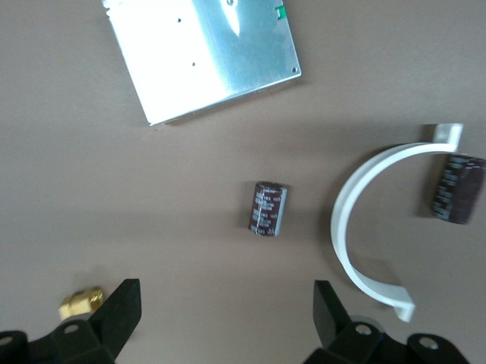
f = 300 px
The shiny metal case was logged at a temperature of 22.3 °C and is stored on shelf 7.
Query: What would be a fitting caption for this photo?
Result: Assorted parts below a black gripper
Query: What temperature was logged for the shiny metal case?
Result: 22.3 °C
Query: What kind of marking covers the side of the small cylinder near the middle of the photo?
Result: It has pale printed lettering on a dark background.
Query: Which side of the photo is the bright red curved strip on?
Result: The right, but it's white, not red.
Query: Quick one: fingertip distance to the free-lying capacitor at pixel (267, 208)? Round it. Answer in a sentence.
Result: The gap is 12cm.
